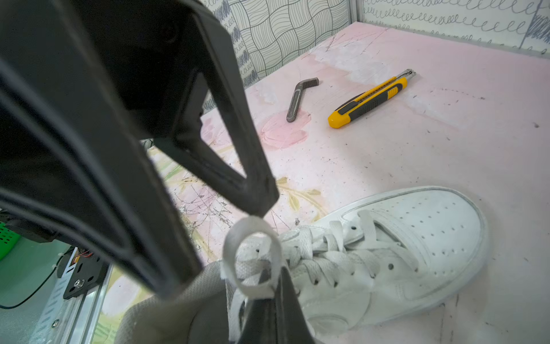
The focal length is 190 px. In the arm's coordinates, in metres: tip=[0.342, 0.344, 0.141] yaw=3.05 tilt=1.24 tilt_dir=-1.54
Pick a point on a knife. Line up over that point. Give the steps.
Knife: at (368, 100)
Spot straight below the gripper: (315, 319)
Gap right in the image ~ 0.128 m
Gap up in the image ~ 0.260 m
Image right, in the arm's axes = (cos(yaw), sin(yaw)) = (cos(3.05), sin(3.05)) = (-0.996, 0.091)
Image up, in the arm's axes = (-sin(yaw), cos(yaw)) = (-0.091, -0.996)
Move = gap right * image right + gap up * image up = 0.128 * (-0.996, 0.091) + 0.260 * (-0.091, -0.996) = (-0.151, -0.247) m
New position = tip + move = (0.342, 0.344) + (-0.151, -0.247) = (0.191, 0.097) m
Distance to move = sqrt((-0.151)**2 + (-0.247)**2) = 0.289 m
Lined up already (within 0.02 m)? 0.289 >= 0.02, so no
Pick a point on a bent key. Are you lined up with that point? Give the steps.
Bent key: at (294, 103)
Spot straight below the gripper: (315, 319)
Gap right in the image ~ 0.008 m (measured parallel to the ground, though from here the point appears left of the landing spot)
Gap up in the image ~ 0.336 m
Image right, in the arm's axes = (cos(yaw), sin(yaw)) = (cos(3.05), sin(3.05)) = (-0.996, 0.091)
Image up, in the arm's axes = (-sin(yaw), cos(yaw)) = (-0.091, -0.996)
Move = gap right * image right + gap up * image up = 0.008 * (-0.996, 0.091) + 0.336 * (-0.091, -0.996) = (-0.039, -0.334) m
New position = tip + move = (0.342, 0.344) + (-0.039, -0.334) = (0.303, 0.010) m
Distance to move = sqrt((-0.039)**2 + (-0.334)**2) = 0.336 m
Lined up (within 0.02 m)? 0.336 >= 0.02, so no
